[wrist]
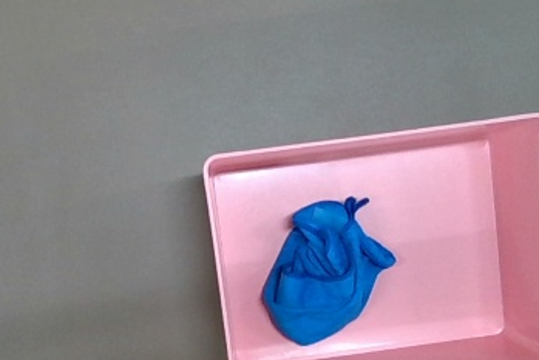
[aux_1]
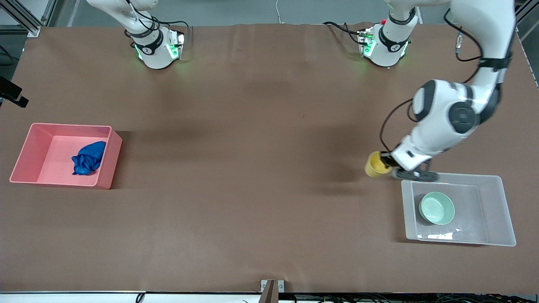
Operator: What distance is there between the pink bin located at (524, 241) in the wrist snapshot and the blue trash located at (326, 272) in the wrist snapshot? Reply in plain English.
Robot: Roughly 19.9 cm in a straight line.
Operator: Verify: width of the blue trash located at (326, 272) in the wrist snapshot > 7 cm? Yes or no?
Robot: yes
